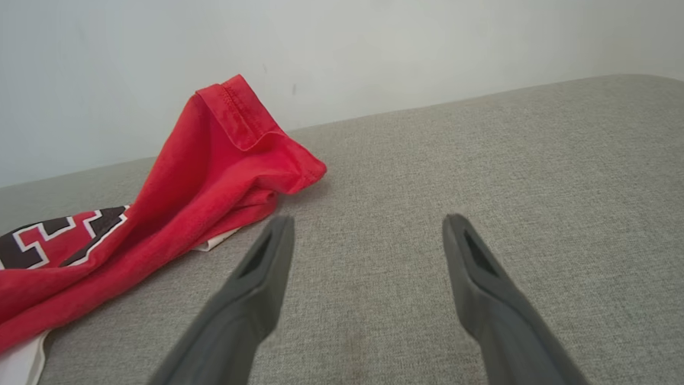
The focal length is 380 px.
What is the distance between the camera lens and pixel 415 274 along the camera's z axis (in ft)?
0.628

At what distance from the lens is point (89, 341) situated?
0.208 m

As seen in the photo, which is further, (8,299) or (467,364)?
(8,299)

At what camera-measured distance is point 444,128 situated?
0.318 metres

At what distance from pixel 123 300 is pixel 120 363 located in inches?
1.67

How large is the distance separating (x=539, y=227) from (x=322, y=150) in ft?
0.618

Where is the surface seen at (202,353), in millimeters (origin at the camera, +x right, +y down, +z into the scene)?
(-24, 28, 67)

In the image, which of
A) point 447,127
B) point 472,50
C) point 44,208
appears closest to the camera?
point 447,127

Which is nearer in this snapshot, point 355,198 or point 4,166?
point 355,198

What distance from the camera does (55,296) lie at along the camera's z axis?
213 millimetres

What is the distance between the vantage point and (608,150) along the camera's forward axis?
0.794ft

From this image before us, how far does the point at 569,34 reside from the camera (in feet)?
1.482

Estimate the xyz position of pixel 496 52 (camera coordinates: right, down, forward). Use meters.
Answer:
(0.204, -0.185, 0.473)

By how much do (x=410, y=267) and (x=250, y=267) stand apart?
4.86 inches

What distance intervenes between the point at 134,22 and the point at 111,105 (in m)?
0.128

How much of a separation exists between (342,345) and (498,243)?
3.81 inches

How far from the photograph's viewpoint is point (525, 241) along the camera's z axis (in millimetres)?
193

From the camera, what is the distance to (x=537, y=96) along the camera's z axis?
0.346m

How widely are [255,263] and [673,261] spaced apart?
19.5 centimetres

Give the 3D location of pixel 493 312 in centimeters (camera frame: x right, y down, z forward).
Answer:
(3.1, 2.5, 7.4)

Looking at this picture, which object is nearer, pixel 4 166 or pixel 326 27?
pixel 326 27

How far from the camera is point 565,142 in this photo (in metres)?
0.260

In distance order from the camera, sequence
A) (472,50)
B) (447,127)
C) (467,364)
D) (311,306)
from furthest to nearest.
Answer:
1. (472,50)
2. (447,127)
3. (311,306)
4. (467,364)
